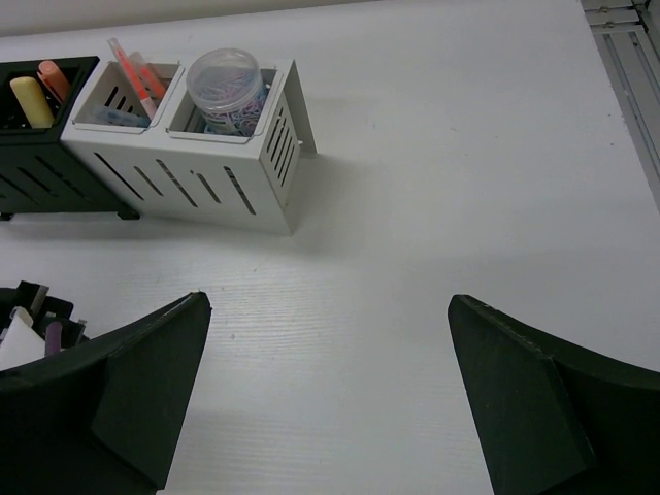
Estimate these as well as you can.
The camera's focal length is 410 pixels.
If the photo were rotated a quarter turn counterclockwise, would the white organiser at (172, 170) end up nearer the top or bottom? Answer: bottom
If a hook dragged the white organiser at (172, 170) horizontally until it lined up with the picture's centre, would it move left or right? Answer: right
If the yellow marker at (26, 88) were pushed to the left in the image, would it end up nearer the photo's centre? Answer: no
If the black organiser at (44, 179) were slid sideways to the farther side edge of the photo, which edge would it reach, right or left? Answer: right
